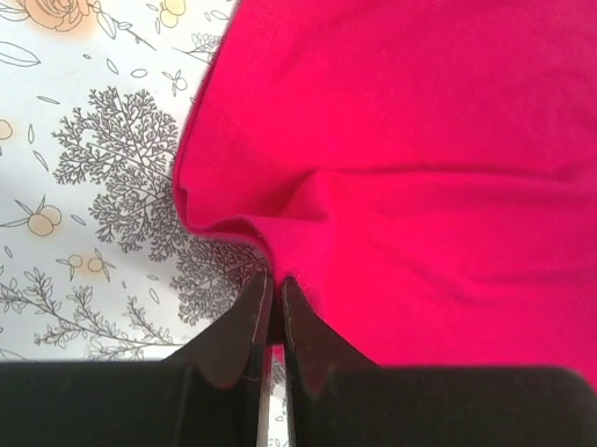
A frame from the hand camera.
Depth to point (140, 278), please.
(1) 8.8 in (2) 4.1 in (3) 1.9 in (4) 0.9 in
(1) 8.8 in

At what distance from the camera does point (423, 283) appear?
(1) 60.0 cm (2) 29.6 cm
(2) 29.6 cm

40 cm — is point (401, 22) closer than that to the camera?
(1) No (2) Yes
(2) Yes

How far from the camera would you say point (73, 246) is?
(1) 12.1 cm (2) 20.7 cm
(2) 20.7 cm

